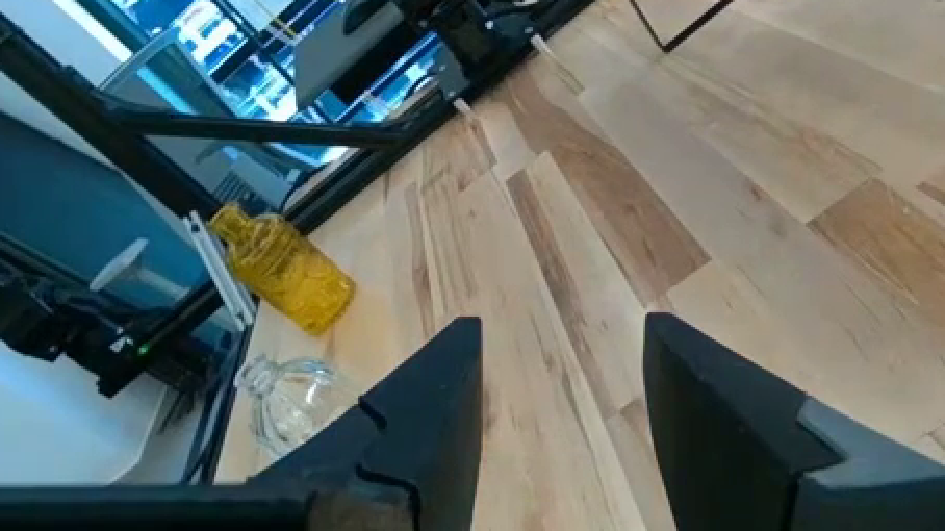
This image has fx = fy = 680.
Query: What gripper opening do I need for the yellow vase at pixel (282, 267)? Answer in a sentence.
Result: Side to side, the width of the yellow vase at pixel (282, 267) is about 6.1 centimeters.
